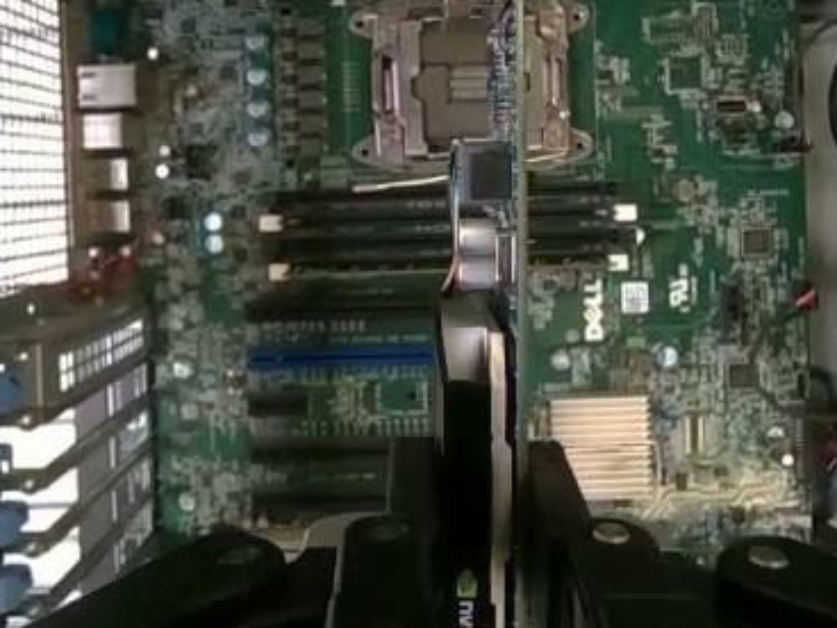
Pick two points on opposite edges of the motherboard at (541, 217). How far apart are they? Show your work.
Real size ≈ 29.0 cm
Endpoints: (130, 231), (803, 209)
Size in the image = √((803 - 130)² + (231 - 209)²) = 673 px
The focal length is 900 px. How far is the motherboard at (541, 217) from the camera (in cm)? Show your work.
Distance from the camera = focal length · real size / size in the image = 900 · 29.0 / 673 = 38.8 cm
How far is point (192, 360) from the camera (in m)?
0.392
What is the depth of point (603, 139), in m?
0.387
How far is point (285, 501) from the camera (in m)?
0.388
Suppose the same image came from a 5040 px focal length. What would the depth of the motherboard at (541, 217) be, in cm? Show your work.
Distance from the camera = focal length · real size / size in the image = 5040 · 29.0 / 673 = 217.2 cm
